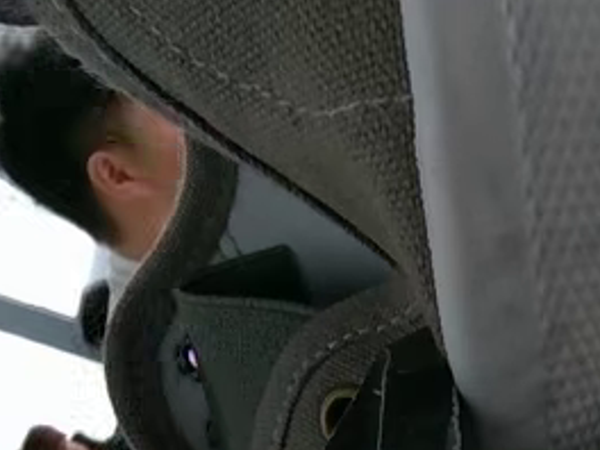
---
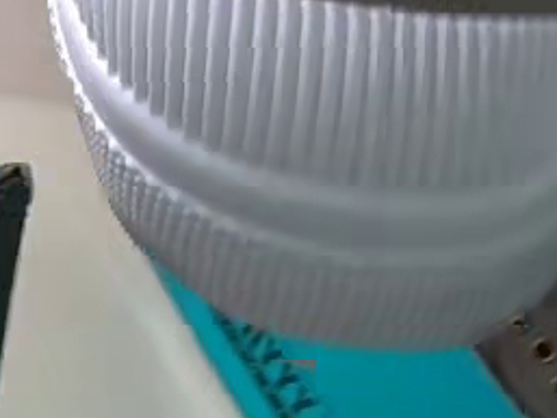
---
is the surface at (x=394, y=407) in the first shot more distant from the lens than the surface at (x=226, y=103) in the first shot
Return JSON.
{"result": false}
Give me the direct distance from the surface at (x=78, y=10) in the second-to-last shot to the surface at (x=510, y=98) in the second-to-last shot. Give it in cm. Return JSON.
{"result_cm": 6}
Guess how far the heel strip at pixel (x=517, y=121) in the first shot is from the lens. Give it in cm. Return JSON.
{"result_cm": 7}
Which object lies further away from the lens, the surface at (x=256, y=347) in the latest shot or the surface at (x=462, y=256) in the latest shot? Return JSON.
{"result": "surface at (x=256, y=347) in the latest shot"}
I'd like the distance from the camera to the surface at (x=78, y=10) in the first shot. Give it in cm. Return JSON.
{"result_cm": 11}
